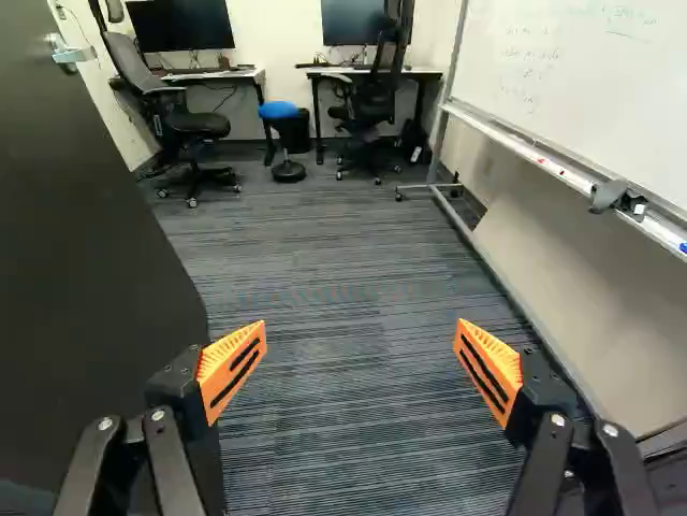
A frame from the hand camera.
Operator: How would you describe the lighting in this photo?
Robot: The room is evenly lit and bright enough for its contents to be seen clearly.
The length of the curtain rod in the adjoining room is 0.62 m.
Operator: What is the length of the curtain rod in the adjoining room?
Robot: The curtain rod in the adjoining room is 0.62 m long.
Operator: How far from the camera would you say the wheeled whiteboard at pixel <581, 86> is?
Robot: The wheeled whiteboard at pixel <581, 86> is at a depth of 0.79 meters.
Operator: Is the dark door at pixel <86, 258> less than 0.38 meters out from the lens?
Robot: nope
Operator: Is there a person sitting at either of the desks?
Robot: No, nobody is sitting at the desks.
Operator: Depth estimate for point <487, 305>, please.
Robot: The camera sees point <487, 305> at a depth of 1.30 meters.
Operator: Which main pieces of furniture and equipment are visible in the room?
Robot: Desks, monitors, office chairs, a stool and a whiteboard.
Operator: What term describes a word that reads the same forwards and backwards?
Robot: A palindrome.
